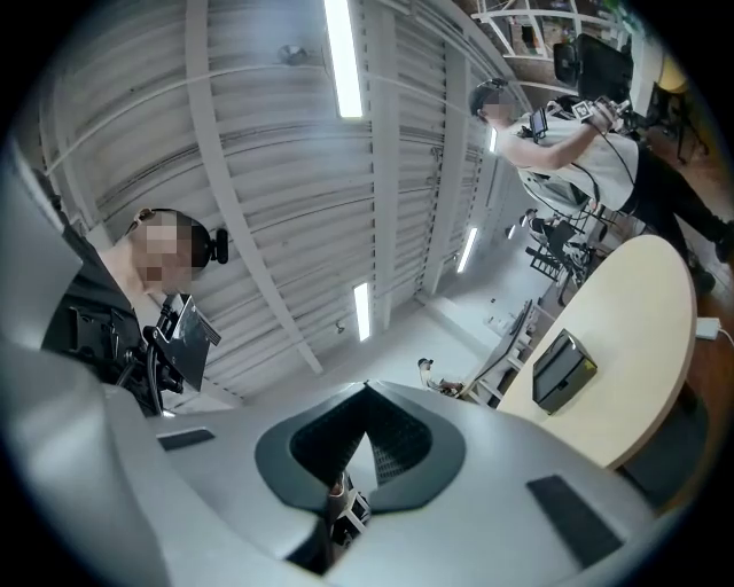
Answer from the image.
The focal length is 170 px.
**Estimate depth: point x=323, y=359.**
3.24 m

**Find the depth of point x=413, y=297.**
4.41 m

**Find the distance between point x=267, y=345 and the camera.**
2.32 m

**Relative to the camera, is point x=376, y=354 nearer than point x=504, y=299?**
yes

